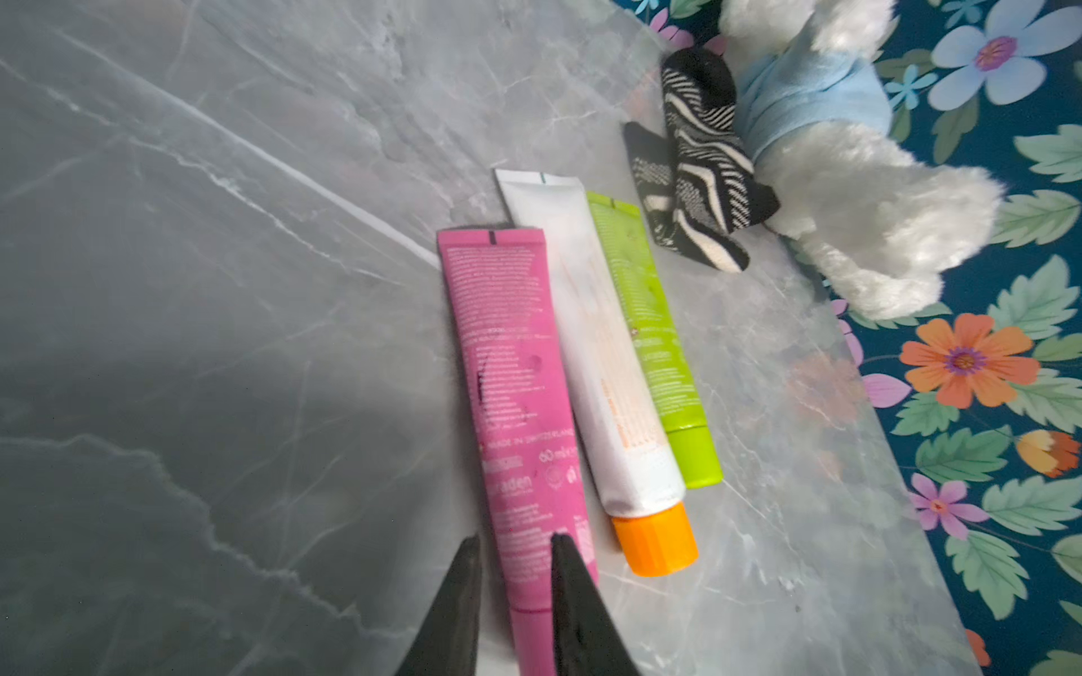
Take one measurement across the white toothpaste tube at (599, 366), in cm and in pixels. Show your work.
Actual size: about 17.4 cm
Edges: (533, 172), (670, 573)
Apparent size = sqrt((670 - 533)^2 + (573 - 172)^2) = 424 px
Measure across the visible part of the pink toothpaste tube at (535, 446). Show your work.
Actual size: about 3.3 cm
Edges: (481, 457), (575, 438)
Apparent size = sqrt((575 - 481)^2 + (457 - 438)^2) = 96 px
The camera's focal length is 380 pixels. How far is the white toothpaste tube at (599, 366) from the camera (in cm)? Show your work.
Depth = focal length * actual size / apparent size = 380 * 17.4 / 424 = 15.6 cm
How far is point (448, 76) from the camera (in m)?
0.186
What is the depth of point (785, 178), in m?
0.316
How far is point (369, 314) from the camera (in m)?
0.129
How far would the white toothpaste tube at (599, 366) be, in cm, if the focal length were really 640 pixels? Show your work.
Depth = focal length * actual size / apparent size = 640 * 17.4 / 424 = 26.3 cm
